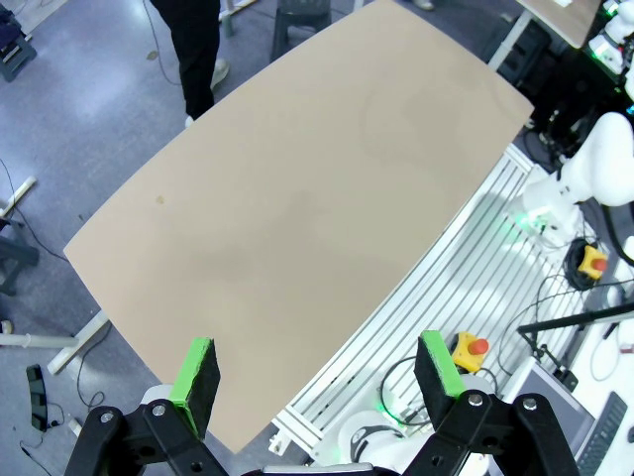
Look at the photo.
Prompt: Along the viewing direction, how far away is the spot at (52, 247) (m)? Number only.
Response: 1.59

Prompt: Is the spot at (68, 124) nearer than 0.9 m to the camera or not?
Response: No

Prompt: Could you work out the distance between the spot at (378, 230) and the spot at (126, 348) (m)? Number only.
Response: 1.39

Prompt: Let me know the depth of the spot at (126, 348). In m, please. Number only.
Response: 1.51

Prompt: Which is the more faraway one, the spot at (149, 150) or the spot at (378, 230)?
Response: spot at (149, 150)

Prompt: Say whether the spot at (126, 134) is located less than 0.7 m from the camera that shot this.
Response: No

